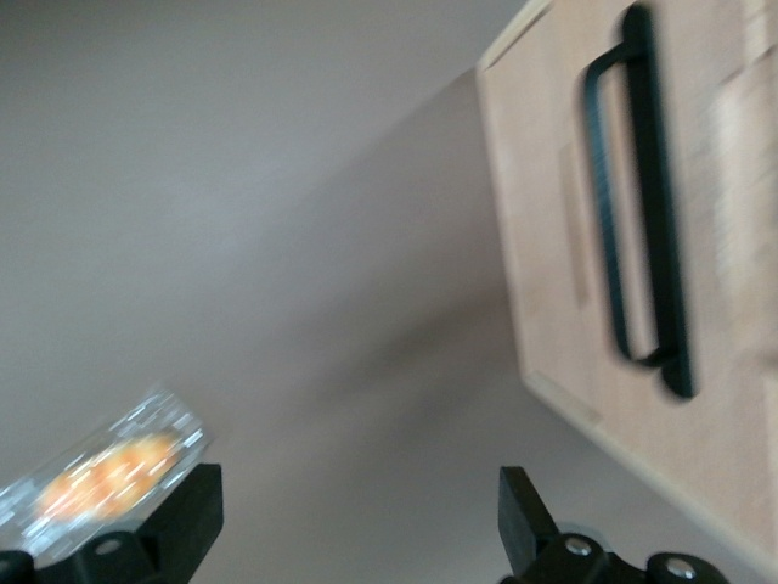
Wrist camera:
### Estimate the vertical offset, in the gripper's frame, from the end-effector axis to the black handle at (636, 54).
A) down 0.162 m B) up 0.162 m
B)

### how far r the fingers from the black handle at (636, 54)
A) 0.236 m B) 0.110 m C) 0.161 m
A)

